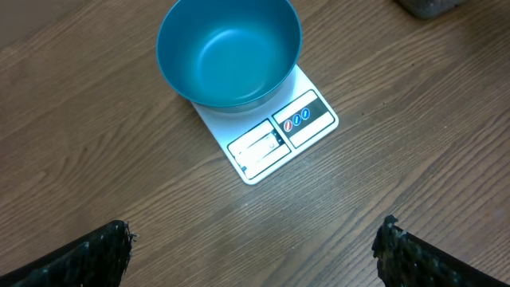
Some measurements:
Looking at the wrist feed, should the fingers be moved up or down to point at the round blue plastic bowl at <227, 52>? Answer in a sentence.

To aim directly at the round blue plastic bowl at <227, 52>, the end effector must shift, in its own camera frame, up.

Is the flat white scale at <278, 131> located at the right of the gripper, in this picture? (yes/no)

yes

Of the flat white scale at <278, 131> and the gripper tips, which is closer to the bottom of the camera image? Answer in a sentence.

The gripper tips are nearer the bottom of the camera image than the flat white scale at <278, 131>.

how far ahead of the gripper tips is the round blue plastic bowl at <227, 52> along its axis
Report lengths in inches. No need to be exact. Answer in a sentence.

For the fingertips to be even with the round blue plastic bowl at <227, 52>, the arm must advance 12 in.

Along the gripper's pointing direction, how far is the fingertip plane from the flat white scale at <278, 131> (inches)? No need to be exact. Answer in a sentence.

For the fingertips to be even with the flat white scale at <278, 131>, the arm must advance 10 in.

